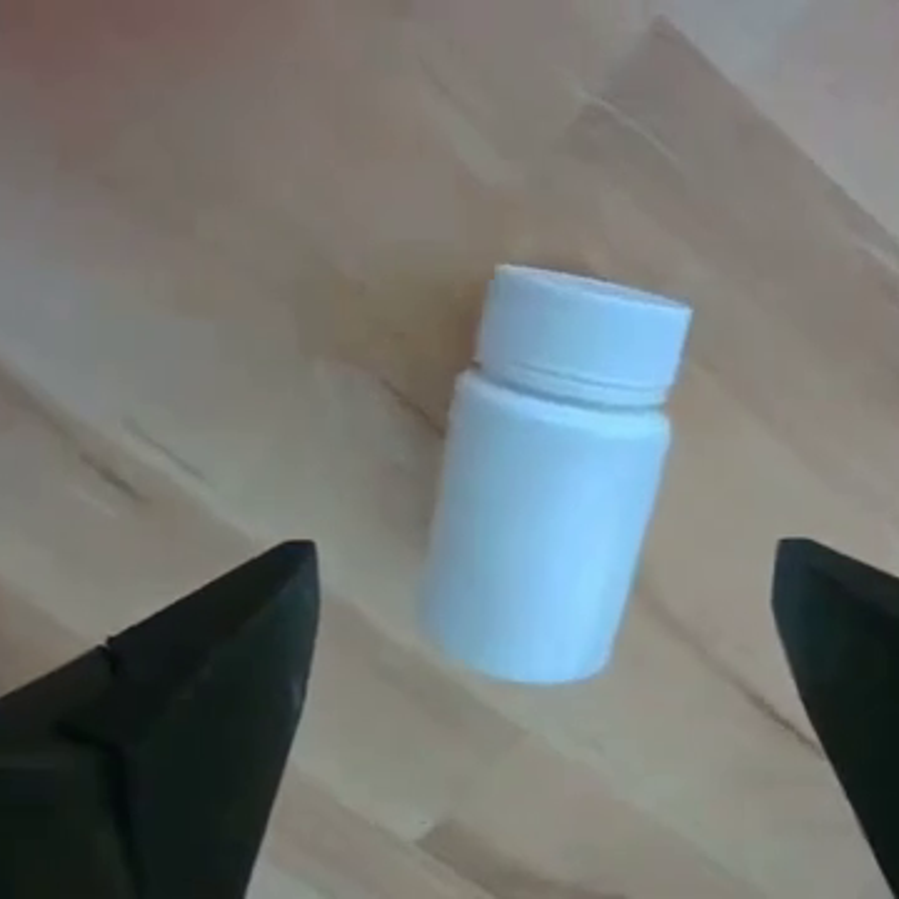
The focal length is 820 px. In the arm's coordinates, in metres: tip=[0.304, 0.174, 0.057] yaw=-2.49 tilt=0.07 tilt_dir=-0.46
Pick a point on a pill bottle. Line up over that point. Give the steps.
Pill bottle: pixel (548, 475)
Where the gripper would land: (557, 503)
Gap right in the image ≈ -0.001 m
Gap up in the image ≈ 0.005 m
Image right, in the arm's axes = (cos(yaw), sin(yaw)) = (cos(-2.49), sin(-2.49)) = (-0.795, -0.606)
Image up, in the arm's axes = (-sin(yaw), cos(yaw)) = (0.606, -0.795)
Move = gap right × image right + gap up × image up = -0.001 × (-0.795, -0.606) + 0.005 × (0.606, -0.795) = (0.004, -0.003) m
Goal = tip + move = (0.304, 0.174) + (0.004, -0.003) = (0.308, 0.171) m
Distance to move = √(0.004² + (-0.003)²) = 0.005 m
Lined up before moving (within 0.02 m)? 0.005 < 0.02, so yes
